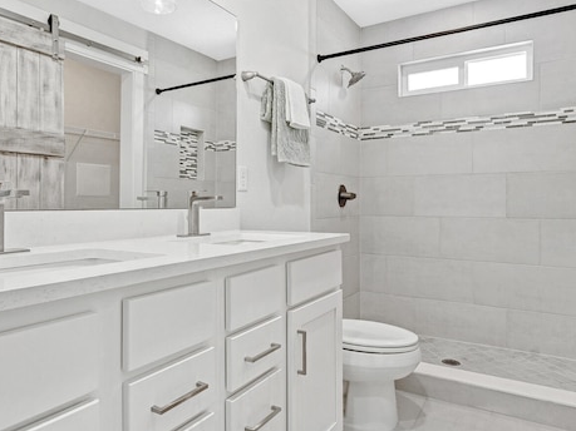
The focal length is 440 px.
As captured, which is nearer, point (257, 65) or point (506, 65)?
point (257, 65)

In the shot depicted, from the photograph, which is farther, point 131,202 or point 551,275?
point 551,275

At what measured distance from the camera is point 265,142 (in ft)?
7.37

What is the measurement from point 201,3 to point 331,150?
141 centimetres

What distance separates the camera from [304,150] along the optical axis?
2.37 m

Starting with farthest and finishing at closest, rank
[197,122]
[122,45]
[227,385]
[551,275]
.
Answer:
[551,275], [197,122], [122,45], [227,385]

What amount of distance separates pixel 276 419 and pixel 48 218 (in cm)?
91

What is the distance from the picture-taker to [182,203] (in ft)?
5.84

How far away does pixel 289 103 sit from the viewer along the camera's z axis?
2.20 meters

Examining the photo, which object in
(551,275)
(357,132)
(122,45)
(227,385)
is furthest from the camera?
(357,132)

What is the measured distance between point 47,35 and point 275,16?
1373mm

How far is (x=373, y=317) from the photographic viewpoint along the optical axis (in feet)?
11.1

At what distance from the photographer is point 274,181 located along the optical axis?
233cm

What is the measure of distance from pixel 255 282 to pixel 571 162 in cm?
243

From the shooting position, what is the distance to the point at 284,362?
139 cm

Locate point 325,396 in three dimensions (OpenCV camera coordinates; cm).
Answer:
(14, 67, 168)

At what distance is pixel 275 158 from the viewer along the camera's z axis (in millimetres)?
2324

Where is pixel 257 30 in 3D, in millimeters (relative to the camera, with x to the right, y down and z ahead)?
(-155, -946, 2182)

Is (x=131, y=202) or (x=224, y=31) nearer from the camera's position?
(x=131, y=202)

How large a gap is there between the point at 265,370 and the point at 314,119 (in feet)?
5.87

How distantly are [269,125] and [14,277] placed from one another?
1.68 m

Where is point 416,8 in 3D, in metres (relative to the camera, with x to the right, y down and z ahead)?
(0.91, -1.49, 3.10)

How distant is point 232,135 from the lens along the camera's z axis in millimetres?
2018
